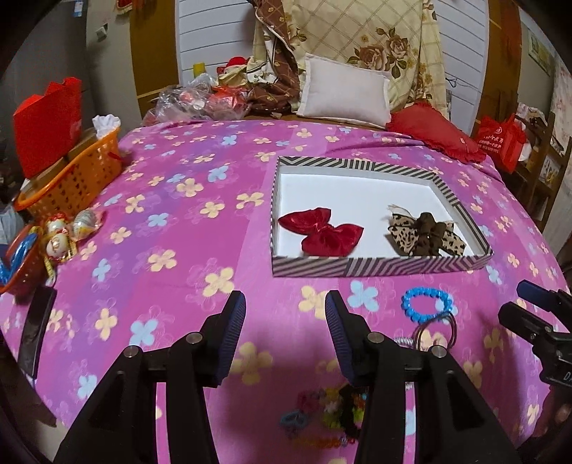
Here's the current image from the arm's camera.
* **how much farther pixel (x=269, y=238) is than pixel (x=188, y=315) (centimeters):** 8
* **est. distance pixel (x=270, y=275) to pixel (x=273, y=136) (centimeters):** 43
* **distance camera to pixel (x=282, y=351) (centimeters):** 18
